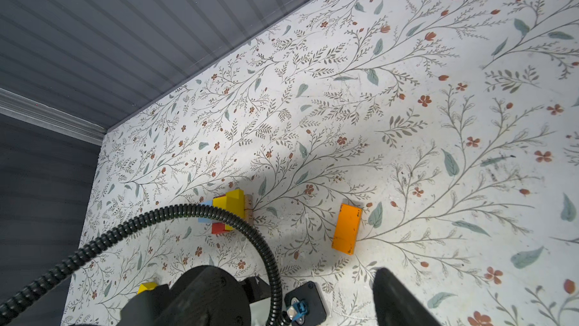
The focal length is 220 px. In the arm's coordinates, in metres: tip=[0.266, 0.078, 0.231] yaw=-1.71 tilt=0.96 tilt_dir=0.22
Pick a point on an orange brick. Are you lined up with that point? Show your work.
Orange brick: at (347, 228)
Spot straight below the gripper: (371, 263)
Error right in the image: about -0.024 m
Error up in the image: about 0.041 m
Image right, in the arm's axes = (cos(yaw), sin(yaw)) = (cos(-1.71), sin(-1.71)) = (-0.139, -0.990)
Image up, in the arm's axes = (-sin(yaw), cos(yaw)) = (0.990, -0.139)
Move = error right * image right + error up * image up = -0.024 * (-0.139, -0.990) + 0.041 * (0.990, -0.139) = (0.044, 0.018) m
New position = tip + move = (0.266, 0.078) + (0.044, 0.018) = (0.310, 0.096) m
Length of the move = sqrt(0.044^2 + 0.018^2) = 0.048 m
Lined up (within 0.02 m)? 0.048 >= 0.02, so no
